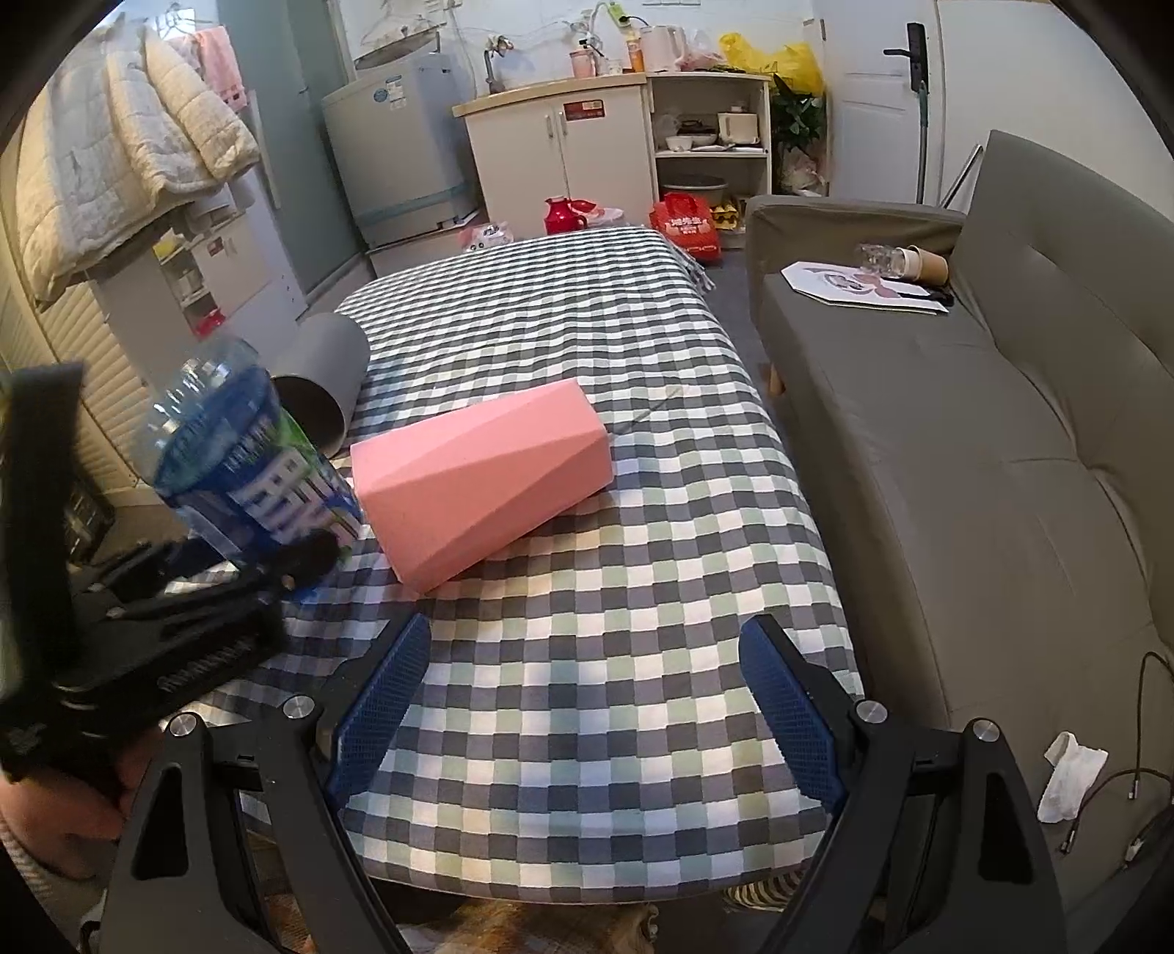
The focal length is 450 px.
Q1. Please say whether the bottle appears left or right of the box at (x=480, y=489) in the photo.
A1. Left

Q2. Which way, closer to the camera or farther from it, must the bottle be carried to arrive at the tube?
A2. Farther

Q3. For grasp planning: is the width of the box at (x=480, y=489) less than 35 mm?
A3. No

